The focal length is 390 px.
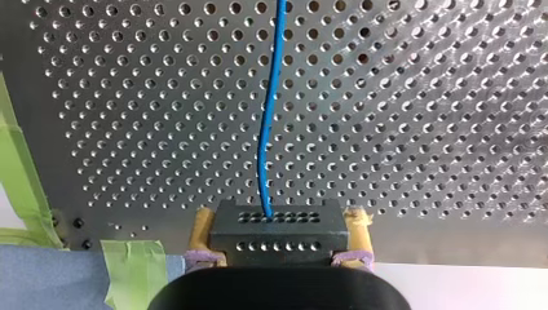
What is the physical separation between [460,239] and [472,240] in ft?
0.038

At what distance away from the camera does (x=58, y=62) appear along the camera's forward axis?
33.8 centimetres

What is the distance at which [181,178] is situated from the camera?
385mm

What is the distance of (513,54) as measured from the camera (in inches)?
11.79

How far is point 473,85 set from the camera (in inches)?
12.35

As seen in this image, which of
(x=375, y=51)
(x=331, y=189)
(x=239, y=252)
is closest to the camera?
(x=239, y=252)

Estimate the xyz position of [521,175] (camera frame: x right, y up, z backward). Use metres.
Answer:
(0.220, -0.008, -0.349)

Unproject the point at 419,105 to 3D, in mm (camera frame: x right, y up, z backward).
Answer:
(120, 51, -325)

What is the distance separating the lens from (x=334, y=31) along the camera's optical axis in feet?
0.996

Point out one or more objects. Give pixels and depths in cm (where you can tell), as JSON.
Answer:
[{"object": "black connector", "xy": [278, 231], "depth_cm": 12.0}, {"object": "blue cable", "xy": [269, 129]}]

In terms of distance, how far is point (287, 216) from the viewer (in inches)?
5.07

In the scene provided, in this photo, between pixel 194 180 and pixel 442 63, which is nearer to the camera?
pixel 442 63

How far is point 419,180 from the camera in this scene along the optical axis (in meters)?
0.361

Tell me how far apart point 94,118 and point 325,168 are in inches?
8.57

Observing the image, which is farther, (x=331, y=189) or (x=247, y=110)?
(x=331, y=189)

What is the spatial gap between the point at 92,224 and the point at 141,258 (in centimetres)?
6.6

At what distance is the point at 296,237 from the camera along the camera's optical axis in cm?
11.9

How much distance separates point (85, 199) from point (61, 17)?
0.597ft
